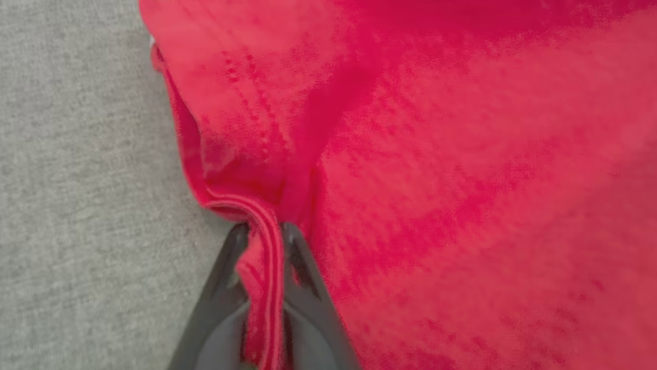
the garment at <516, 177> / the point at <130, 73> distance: 10.8 centimetres
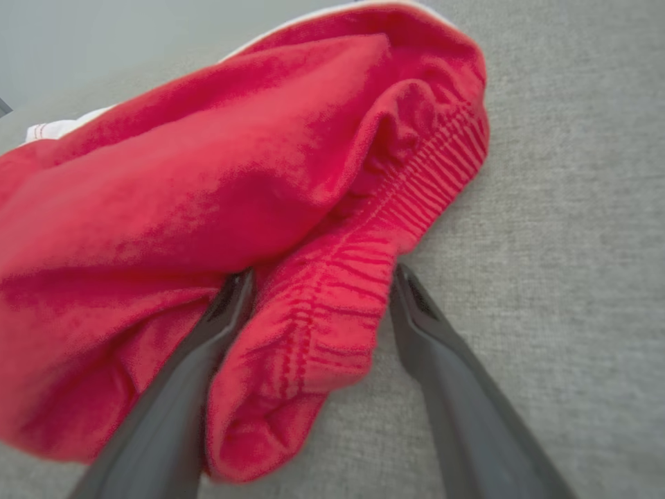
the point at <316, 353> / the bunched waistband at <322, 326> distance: 0.6 centimetres
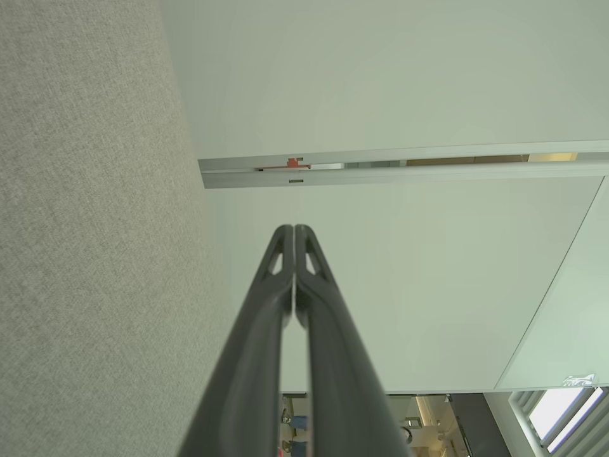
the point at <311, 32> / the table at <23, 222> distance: 60.3 centimetres
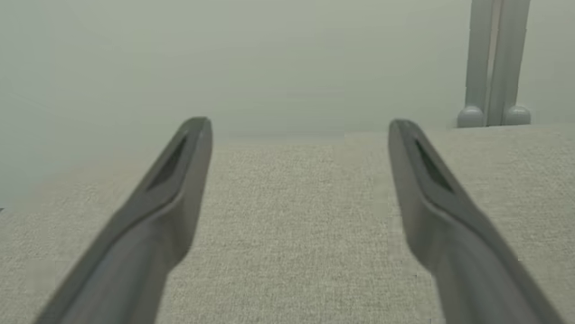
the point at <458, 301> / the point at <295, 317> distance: 19.2 centimetres
